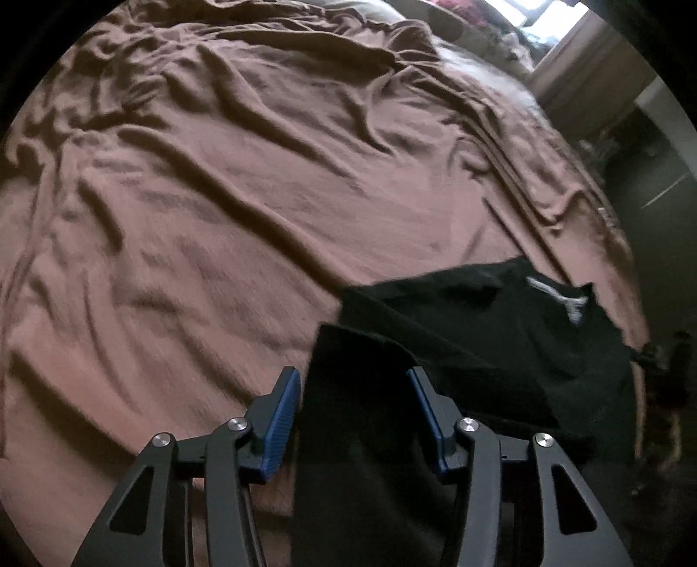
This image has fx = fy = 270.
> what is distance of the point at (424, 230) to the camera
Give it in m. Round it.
Roughly 0.19 meters.
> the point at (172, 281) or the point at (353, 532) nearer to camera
The point at (353, 532) is nearer.
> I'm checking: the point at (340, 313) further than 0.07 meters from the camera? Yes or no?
yes
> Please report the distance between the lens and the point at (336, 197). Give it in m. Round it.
Approximately 0.18 meters.
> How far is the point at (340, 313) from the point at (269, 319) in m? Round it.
I get 0.04 meters.
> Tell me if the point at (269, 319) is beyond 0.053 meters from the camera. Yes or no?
yes
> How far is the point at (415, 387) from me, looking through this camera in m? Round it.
Somewhere near 0.10 meters.
